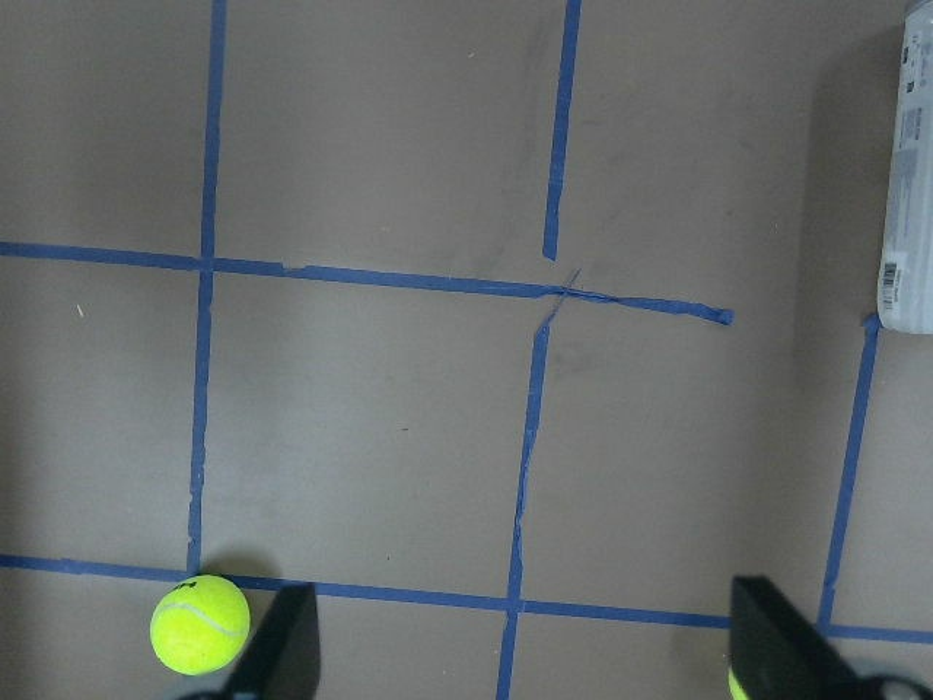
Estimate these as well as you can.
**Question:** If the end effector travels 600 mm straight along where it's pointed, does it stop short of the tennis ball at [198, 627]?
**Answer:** No

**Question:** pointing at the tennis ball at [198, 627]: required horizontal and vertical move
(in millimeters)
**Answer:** 197 mm left / 159 mm down

